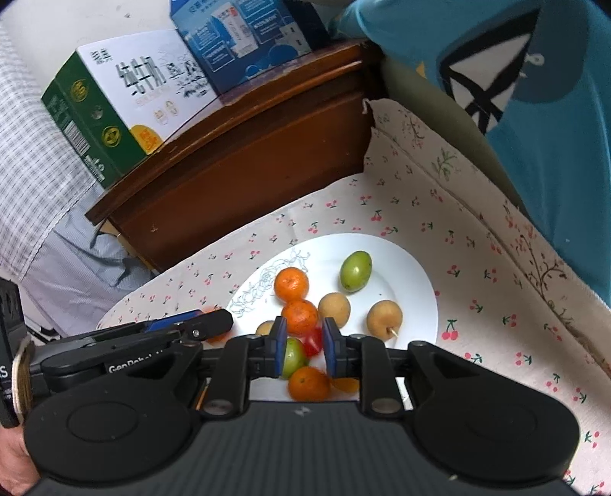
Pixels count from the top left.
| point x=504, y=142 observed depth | 5 in |
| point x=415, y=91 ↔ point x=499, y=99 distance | 5 in |
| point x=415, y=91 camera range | 8 in |
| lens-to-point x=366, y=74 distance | 11 in |
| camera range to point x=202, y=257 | 16 in |
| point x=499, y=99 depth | 4 in |
